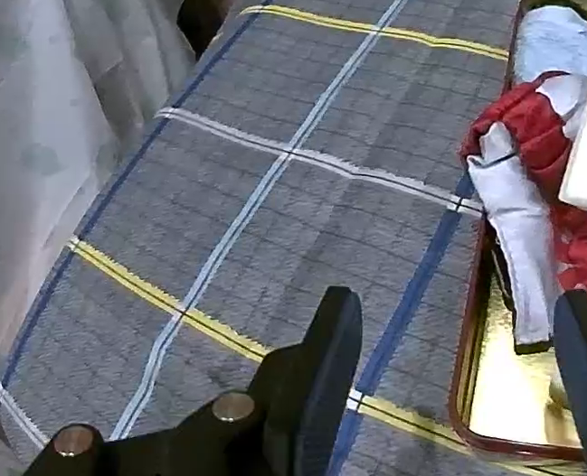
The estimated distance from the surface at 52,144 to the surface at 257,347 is 55.7 centimetres.
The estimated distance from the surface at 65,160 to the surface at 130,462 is 69.4 centimetres.
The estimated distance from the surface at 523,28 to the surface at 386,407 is 20.0 centimetres.
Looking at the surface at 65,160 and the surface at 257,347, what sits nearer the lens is the surface at 257,347.
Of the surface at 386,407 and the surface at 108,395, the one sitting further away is the surface at 108,395.
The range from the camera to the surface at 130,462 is 8.5 centimetres.
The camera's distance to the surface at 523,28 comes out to 25.3 centimetres.
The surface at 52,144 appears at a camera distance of 69.5 centimetres.
